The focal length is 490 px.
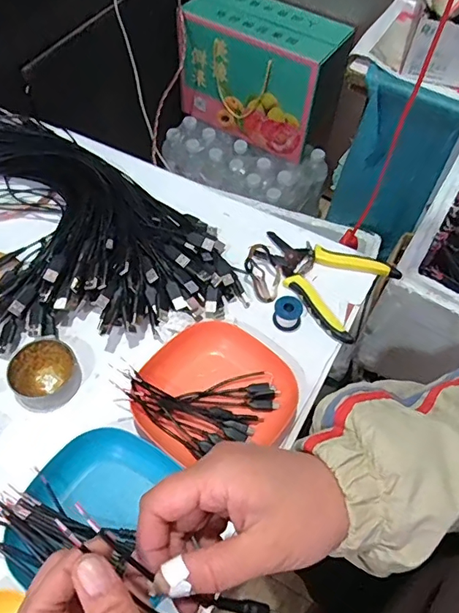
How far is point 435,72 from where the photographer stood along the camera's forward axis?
740 millimetres

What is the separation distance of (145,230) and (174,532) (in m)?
0.363

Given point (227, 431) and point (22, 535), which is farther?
point (227, 431)

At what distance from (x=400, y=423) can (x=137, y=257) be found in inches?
13.61

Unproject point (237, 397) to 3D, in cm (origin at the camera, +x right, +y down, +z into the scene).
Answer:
(0.8, 8.9, 47.9)

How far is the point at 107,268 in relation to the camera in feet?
1.723

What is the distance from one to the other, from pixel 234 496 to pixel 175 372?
0.825ft

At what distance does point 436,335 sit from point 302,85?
21.84 inches

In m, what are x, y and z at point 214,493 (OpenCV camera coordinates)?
(-0.008, 0.096, 0.251)

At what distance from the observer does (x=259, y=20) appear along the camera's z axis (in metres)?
0.957

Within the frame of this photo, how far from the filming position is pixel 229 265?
0.566m

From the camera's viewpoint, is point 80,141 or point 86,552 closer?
point 86,552

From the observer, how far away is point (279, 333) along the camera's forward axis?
52.6 centimetres

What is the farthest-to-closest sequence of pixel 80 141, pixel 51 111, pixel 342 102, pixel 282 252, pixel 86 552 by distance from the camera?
pixel 342 102 > pixel 51 111 > pixel 80 141 > pixel 282 252 > pixel 86 552

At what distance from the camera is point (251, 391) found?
18.99 inches

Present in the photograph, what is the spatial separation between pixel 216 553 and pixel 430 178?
0.794 meters

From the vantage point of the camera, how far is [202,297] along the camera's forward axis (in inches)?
21.06

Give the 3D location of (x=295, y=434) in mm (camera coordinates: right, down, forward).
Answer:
(64, 123, 471)

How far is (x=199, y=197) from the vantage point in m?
0.621

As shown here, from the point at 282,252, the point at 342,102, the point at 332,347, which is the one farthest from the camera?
the point at 342,102

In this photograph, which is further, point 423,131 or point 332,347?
point 423,131

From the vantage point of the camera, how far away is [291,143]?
104.5 cm
